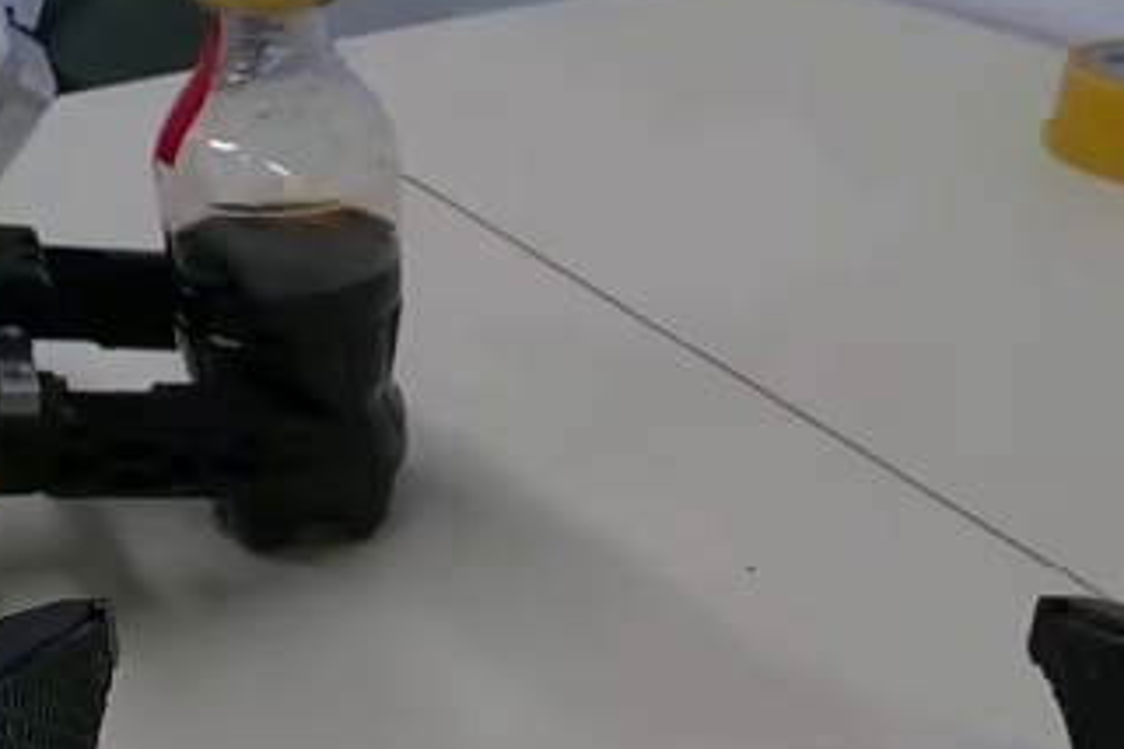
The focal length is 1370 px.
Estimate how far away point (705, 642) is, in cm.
33.5
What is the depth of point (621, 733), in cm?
30.9
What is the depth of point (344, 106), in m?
0.327
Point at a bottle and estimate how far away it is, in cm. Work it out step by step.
Location: (278, 152)
Opposite edges: (166, 225), (397, 221)
Span in pixels = sqrt((397 - 166)**2 + (225 - 221)**2) = 231 px
Real span ~ 5.6 cm
Depth = focal length * real span / span in pixels = 1370 * 5.6 / 231 = 33.2 cm
